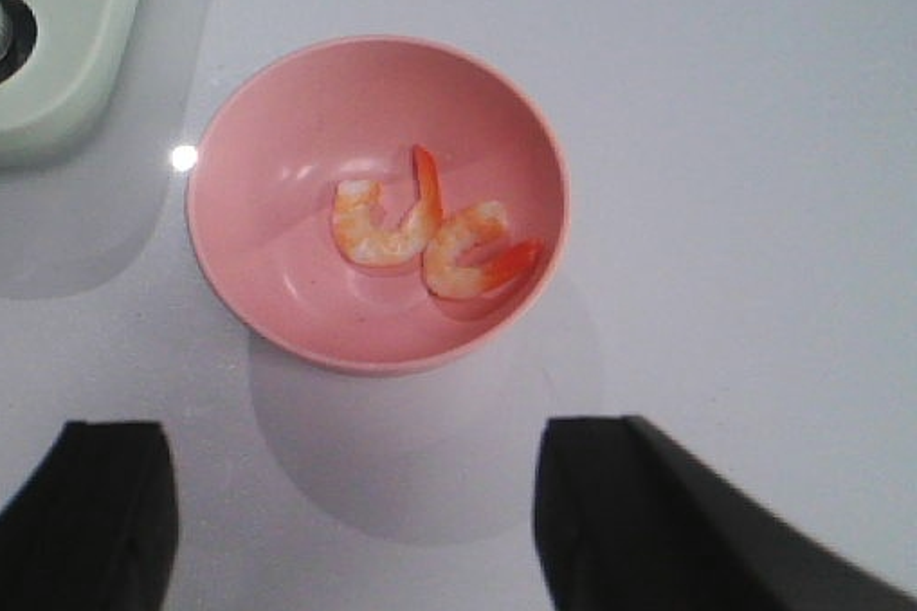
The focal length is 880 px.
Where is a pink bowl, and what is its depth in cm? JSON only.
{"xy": [337, 112], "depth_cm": 35.4}
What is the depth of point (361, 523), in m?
0.321
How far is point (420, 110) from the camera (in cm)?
35.6
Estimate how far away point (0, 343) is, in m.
0.355
